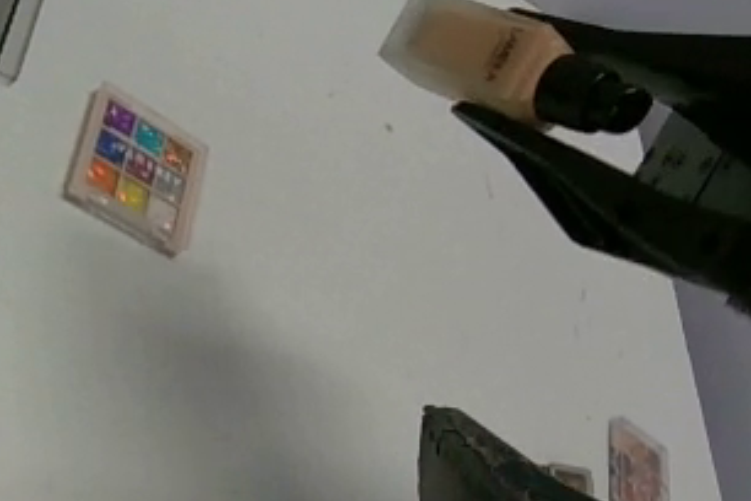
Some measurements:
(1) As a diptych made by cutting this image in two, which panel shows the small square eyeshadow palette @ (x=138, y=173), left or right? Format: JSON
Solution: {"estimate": "left"}
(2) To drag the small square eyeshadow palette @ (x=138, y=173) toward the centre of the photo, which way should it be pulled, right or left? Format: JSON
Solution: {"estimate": "right"}
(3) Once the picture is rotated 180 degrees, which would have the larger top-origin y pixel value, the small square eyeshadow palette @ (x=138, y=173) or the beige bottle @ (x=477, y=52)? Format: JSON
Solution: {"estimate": "the beige bottle"}
